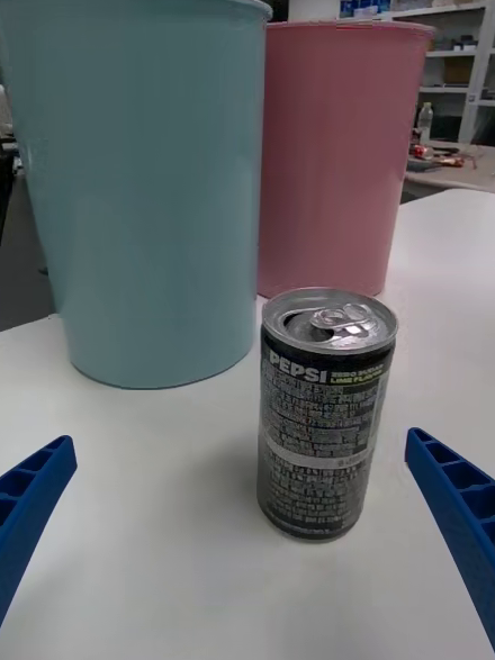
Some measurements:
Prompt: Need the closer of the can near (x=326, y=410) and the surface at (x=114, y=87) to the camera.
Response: the can near (x=326, y=410)

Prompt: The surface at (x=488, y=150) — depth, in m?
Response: roughly 2.105 m

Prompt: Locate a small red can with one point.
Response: The camera can't see the small red can from here.

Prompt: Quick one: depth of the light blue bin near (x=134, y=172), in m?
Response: roughly 0.227 m

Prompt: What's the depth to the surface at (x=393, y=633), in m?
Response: roughly 0.164 m

